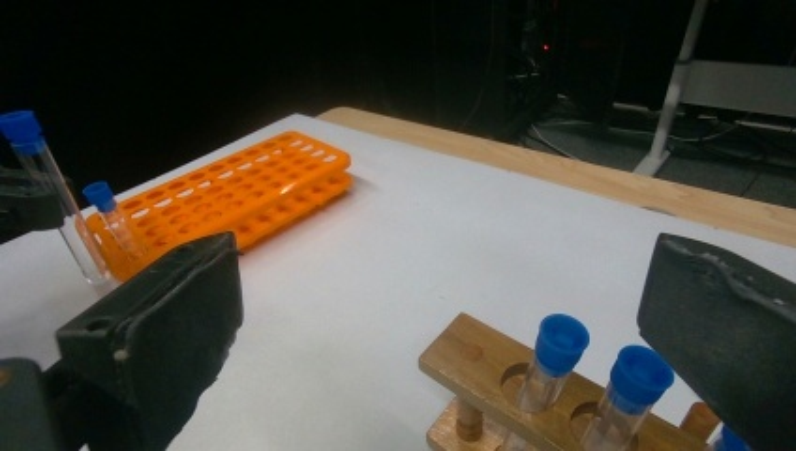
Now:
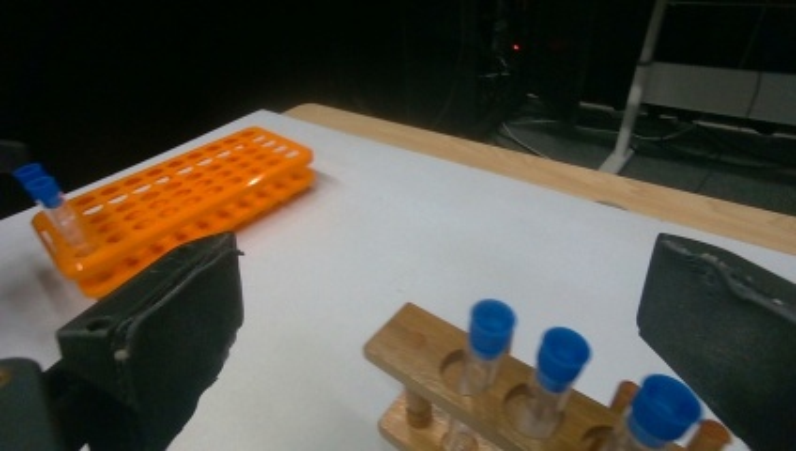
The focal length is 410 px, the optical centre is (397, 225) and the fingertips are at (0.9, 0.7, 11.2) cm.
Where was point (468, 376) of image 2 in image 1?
[530, 392]
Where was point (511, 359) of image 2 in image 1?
[577, 376]
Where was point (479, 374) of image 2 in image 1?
[543, 391]
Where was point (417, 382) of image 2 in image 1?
[478, 397]
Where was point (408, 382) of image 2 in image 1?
[467, 396]
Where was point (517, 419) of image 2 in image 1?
[583, 439]
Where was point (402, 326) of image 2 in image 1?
[457, 337]
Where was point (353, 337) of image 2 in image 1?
[396, 344]
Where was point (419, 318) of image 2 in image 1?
[474, 329]
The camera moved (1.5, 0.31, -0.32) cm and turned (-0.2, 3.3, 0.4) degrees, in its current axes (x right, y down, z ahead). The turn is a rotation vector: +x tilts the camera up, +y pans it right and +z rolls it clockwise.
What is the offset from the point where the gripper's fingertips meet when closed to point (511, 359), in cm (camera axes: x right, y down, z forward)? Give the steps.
In image 1: (577, 376)
Lens distortion: small
Corrected for the turn = (577, 376) rotated by (0.2, -3.3, -0.4) degrees = (550, 370)
Shift in x = 550 - 511 = 39 px
Pixels from centre = 550 - 397 = 153 px
Depth = (focal length * move right - pixels from centre * move ahead) / shift = (410 * 1.5 - 153 * (-0.32)) / 39 = (615 - (-48.96)) / 39 = 663.96 / 39 = 17.0 cm
Right of the camera = (x - centre x) * depth / focal length = (511 - 397) * 17.0 / 410 = 4.7 cm
Down from the camera = (y - centre y) * depth / focal length = (359 - 225) * 17.0 / 410 = 5.6 cm
From the fingertips = (right, down, depth) - fingertips = (4.7, 5.6, 17.0) - (0.9, 0.7, 11.2) = (3.8, 4.9, 5.8) cm
If I closed now, would that point be between the fingertips? no
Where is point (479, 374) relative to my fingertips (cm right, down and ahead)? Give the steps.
In image 1: (543, 391)
Lens distortion: small
Corrected for the turn = (543, 391) rotated by (0.2, -3.3, -0.4) degrees = (518, 385)
Shift in x = 518 - 479 = 39 px
Pixels from centre = 518 - 397 = 121 px
Depth = (focal length * move right - pixels from centre * move ahead) / shift = (410 * 1.5 - 121 * (-0.32)) / 39 = (615 - (-38.72)) / 39 = 653.72 / 39 = 16.8 cm
Right of the camera = (x - centre x) * depth / focal length = (479 - 397) * 16.8 / 410 = 3.4 cm
Down from the camera = (y - centre y) * depth / focal length = (374 - 225) * 16.8 / 410 = 6.1 cm
From the fingertips = (right, down, depth) - fingertips = (3.4, 6.1, 16.8) - (0.9, 0.7, 11.2) = (2.5, 5.4, 5.6) cm
If I closed now, would that point be between the fingertips? no
